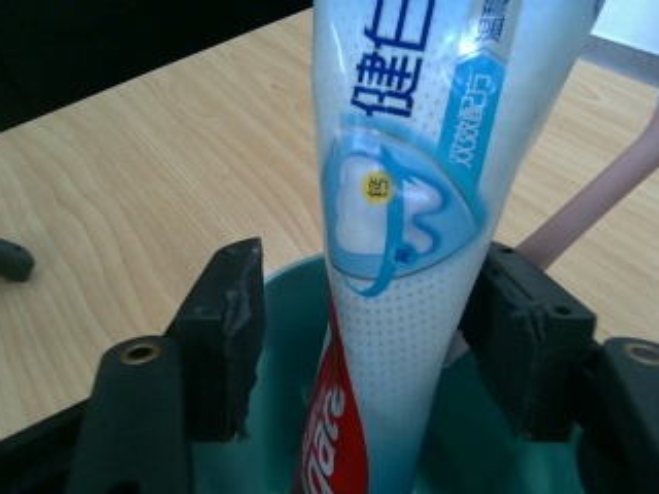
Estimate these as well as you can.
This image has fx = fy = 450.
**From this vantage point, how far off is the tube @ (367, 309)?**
The camera is 71mm from the tube @ (367, 309).

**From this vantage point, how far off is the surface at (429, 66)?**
The camera is 62mm from the surface at (429, 66).

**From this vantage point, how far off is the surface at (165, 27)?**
The camera is 1080mm from the surface at (165, 27).

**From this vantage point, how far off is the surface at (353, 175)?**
The camera is 67mm from the surface at (353, 175).

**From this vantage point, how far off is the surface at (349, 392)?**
The camera is 77mm from the surface at (349, 392).

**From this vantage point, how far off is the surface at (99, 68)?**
The camera is 1055mm from the surface at (99, 68).

